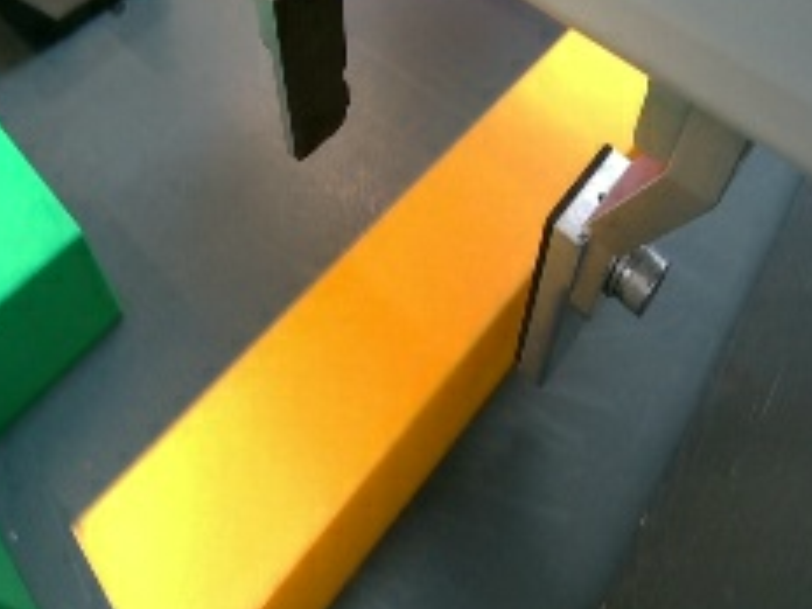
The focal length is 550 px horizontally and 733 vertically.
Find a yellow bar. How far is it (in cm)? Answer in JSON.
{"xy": [225, 544], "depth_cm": 10.9}
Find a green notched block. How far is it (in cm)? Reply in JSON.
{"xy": [29, 295], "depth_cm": 14.9}
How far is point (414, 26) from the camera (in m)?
0.241
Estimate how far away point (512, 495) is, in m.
0.150
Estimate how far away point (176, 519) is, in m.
0.111
